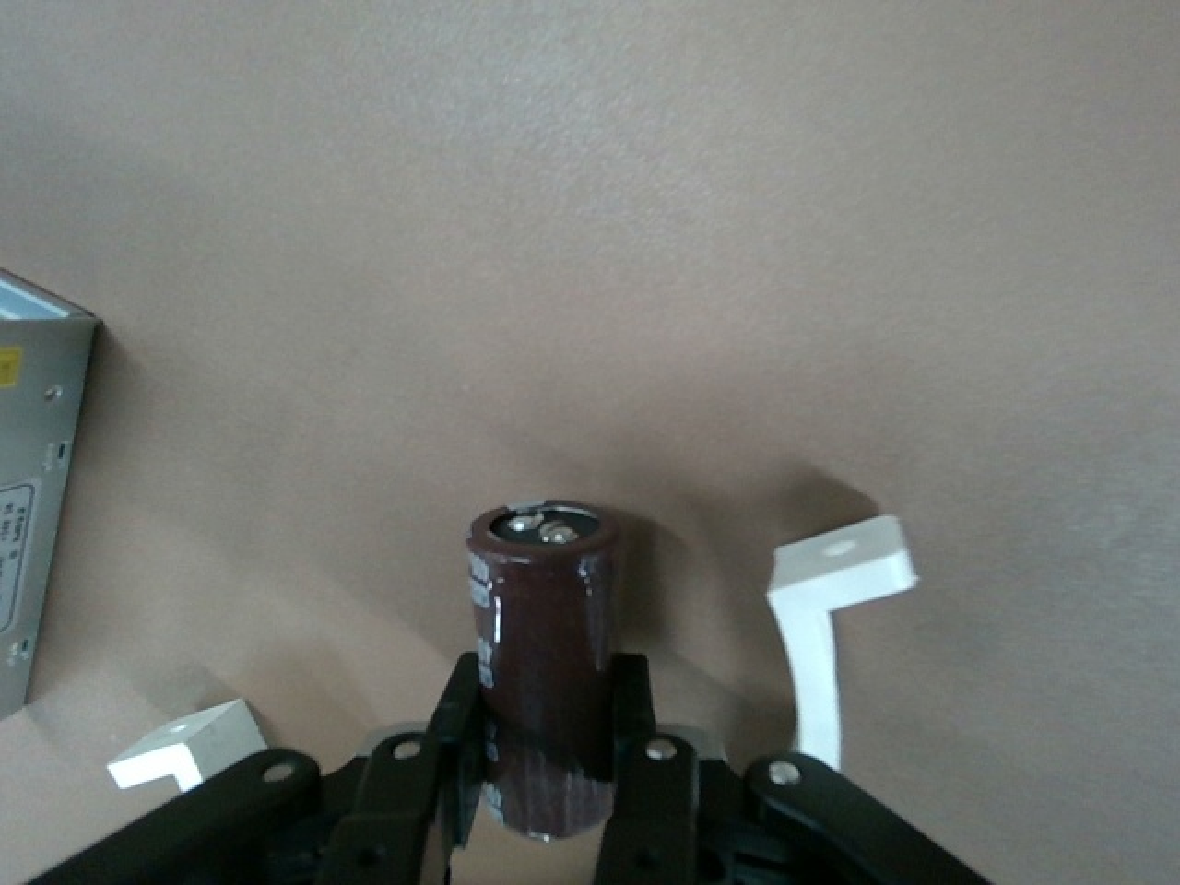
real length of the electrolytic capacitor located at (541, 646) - 0.06 m
